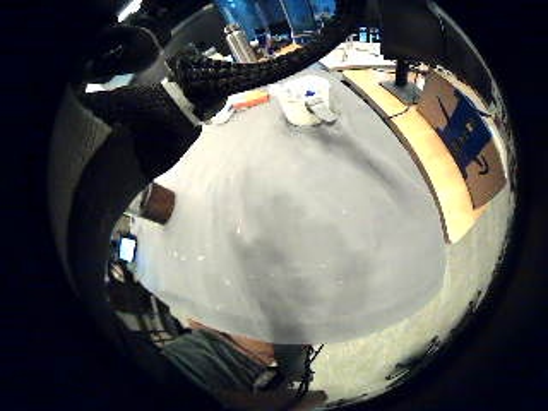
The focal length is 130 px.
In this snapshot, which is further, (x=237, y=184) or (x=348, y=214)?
(x=237, y=184)

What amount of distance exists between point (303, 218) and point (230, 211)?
13.5 cm

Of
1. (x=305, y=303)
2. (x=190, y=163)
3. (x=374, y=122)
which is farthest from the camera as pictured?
(x=190, y=163)

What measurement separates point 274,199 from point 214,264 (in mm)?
160

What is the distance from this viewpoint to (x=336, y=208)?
194mm

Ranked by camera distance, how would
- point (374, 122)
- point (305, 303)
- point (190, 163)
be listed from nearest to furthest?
point (305, 303)
point (374, 122)
point (190, 163)

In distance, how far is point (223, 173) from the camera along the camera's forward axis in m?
0.28

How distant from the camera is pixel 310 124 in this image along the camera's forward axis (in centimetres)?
26.2

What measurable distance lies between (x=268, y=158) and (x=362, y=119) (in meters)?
0.22

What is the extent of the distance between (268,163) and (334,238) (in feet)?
0.59

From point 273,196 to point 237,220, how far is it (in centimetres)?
7.9

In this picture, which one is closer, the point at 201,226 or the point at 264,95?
the point at 201,226

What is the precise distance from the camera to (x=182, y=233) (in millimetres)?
243

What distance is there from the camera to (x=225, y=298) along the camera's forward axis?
0.565ft

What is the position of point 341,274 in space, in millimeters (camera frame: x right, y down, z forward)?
(91, 122, 151)

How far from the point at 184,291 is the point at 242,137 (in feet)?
1.21

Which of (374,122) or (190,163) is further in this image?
(190,163)

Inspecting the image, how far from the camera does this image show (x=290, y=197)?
21.5 centimetres

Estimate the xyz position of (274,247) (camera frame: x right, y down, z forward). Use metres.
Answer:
(-0.003, 0.093, 0.194)

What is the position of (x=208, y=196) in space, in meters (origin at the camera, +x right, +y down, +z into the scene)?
(-0.147, 0.019, 0.264)

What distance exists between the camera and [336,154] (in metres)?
0.23

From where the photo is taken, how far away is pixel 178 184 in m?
0.31

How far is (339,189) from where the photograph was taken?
0.670ft
